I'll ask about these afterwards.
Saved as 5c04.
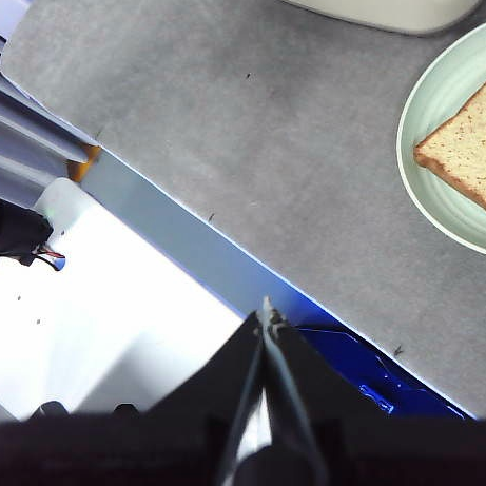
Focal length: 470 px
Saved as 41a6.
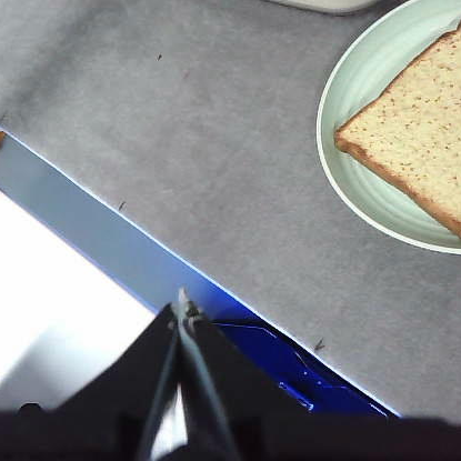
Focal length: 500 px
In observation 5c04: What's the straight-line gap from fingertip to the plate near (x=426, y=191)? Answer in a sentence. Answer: Distance is 266 mm.
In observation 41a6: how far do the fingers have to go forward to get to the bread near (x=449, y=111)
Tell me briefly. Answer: Something like 223 mm.
